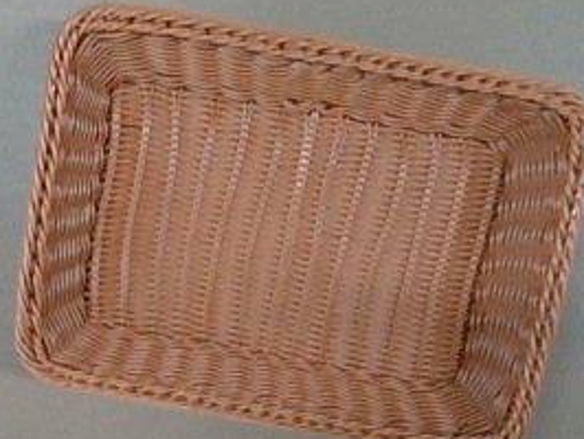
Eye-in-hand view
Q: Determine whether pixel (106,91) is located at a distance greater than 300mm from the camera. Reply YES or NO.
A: YES
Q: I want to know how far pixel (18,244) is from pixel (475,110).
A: 323mm
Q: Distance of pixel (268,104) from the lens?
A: 603mm
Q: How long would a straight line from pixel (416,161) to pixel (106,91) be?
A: 219mm
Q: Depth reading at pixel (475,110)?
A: 587mm
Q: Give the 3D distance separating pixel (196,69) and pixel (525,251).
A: 249mm
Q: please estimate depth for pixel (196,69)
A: 577mm
